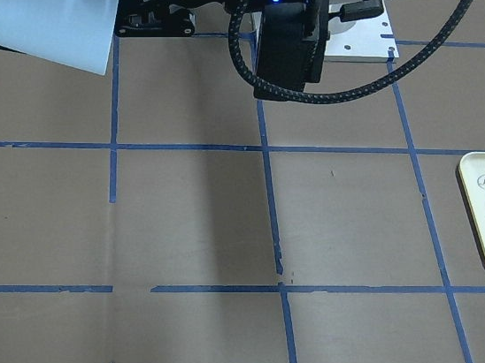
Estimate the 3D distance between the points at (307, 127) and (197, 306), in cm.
36.2
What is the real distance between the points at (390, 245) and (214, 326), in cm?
29.5
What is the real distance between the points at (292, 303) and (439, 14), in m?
0.663
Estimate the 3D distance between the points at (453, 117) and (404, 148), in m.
0.120
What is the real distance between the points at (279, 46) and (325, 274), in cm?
59.4
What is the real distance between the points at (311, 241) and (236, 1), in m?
0.578
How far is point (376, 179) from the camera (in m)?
0.961
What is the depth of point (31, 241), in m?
0.883
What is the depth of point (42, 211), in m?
0.907
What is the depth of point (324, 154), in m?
0.981
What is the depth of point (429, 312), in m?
0.860
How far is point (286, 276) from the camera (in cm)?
87.2
